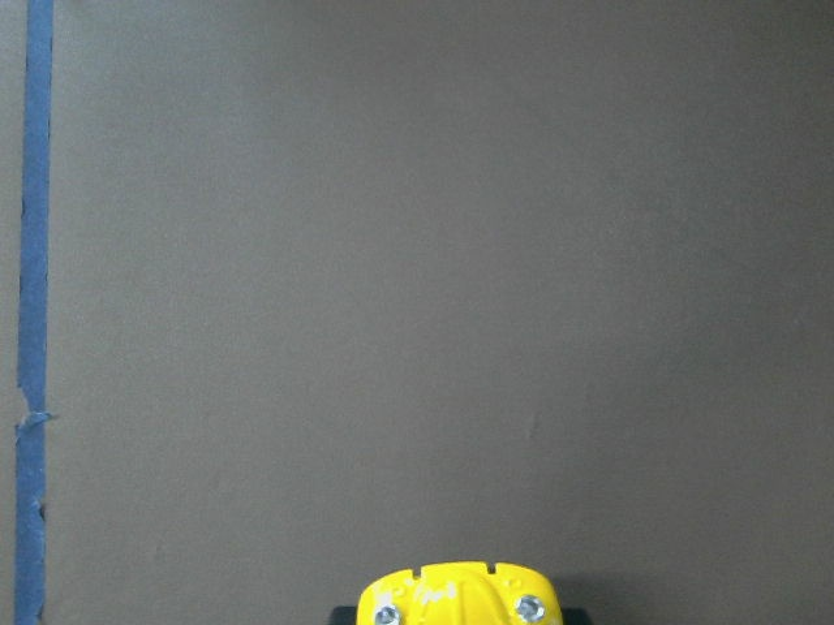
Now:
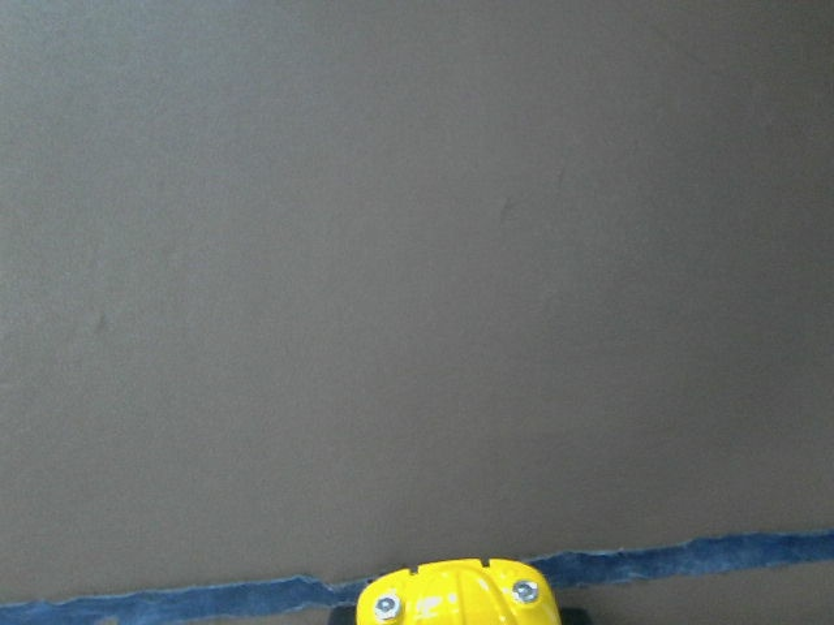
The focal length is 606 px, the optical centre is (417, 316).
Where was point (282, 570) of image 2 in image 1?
out of view
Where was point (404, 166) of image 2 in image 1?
[434, 383]
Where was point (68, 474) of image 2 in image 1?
out of view
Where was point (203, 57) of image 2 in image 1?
[241, 281]
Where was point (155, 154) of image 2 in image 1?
[201, 381]
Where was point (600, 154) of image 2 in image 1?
[627, 363]
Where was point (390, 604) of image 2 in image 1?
moved
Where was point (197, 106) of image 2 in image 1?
[237, 330]
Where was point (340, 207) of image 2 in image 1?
[374, 429]
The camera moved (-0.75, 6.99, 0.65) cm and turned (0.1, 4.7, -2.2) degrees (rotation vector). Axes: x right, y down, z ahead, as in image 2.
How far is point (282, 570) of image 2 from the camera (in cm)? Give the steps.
Same point in image 1: out of view, so can't triangulate
Depth by eye: about 16.5 cm
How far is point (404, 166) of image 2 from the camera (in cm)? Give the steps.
Same point in image 1: (434, 383)
Lens distortion: small
With the camera's turn undone = (434, 383) rotated by (-0.1, -4.7, 2.2) degrees = (382, 384)
Parallax in y = 384 - 166 = 218 px
Pixels from centre = 384 - 316 = 68 px
Depth = (focal length * move down - pixels from centre * move ahead) / parallax = (606 * 6.99 - 68 * 0.65) / 218 = (4235.94 - 44.2) / 218 = 4191.74 / 218 = 19.2 cm
